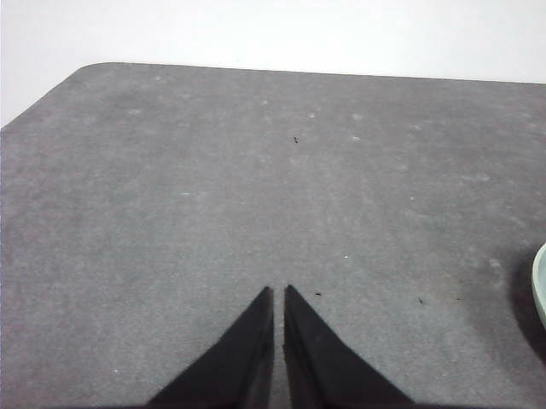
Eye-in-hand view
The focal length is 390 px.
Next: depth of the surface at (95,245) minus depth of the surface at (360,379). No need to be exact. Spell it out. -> twenty-three centimetres
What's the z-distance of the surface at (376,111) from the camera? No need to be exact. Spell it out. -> fifty-six centimetres
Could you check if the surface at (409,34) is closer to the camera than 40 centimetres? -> nope
